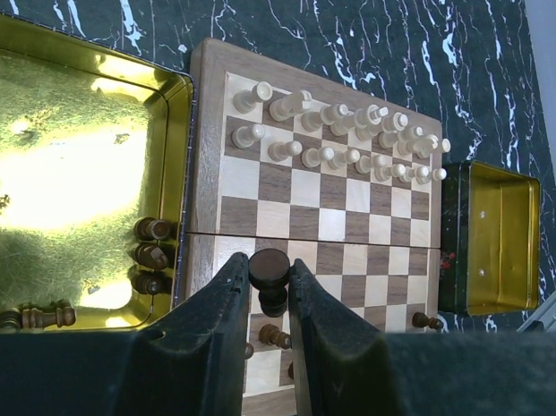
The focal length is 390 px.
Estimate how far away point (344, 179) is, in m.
0.347
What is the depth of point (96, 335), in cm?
3.3
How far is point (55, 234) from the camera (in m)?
0.241
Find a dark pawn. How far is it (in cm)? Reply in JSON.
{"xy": [269, 261], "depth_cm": 13.4}
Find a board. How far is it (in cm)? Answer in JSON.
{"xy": [351, 223], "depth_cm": 35.2}
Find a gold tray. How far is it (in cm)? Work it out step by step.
Pixel: (42, 116)
Opposite edges: (47, 29), (47, 304)
Span in pixels = 304 − 29 = 275 px
Actual span ≈ 15.9 cm
Depth = focal length × actual span / span in pixels = 390 × 15.9 / 275 = 22.5 cm
